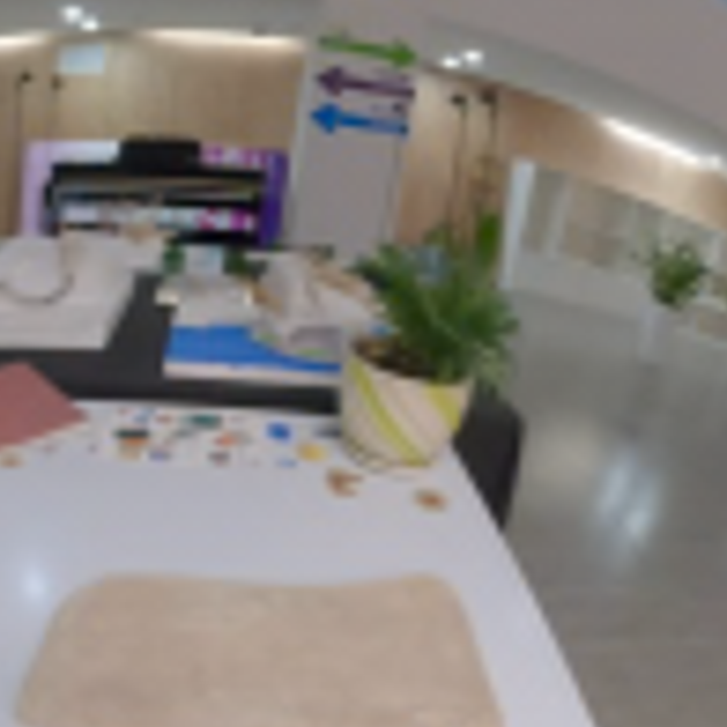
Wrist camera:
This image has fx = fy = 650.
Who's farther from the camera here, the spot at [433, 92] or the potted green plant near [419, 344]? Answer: the spot at [433, 92]
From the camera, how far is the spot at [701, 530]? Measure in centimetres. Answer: 265.2 centimetres
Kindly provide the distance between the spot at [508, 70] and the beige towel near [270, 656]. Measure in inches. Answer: 206.2 inches
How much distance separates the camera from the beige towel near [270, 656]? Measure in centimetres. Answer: 50.5 centimetres
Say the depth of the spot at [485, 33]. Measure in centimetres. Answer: 370.2 centimetres
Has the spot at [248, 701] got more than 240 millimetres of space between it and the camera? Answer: yes
